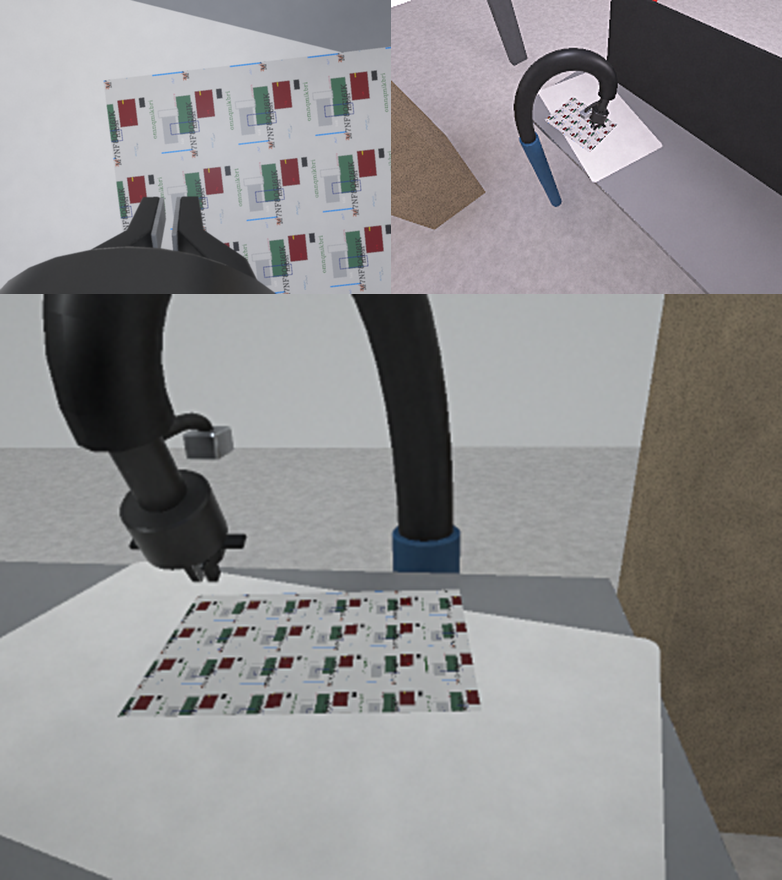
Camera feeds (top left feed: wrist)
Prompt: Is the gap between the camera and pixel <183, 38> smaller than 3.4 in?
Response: no

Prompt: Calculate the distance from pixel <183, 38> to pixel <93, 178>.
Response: 4.7 in

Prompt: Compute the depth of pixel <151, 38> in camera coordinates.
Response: 6.6 in

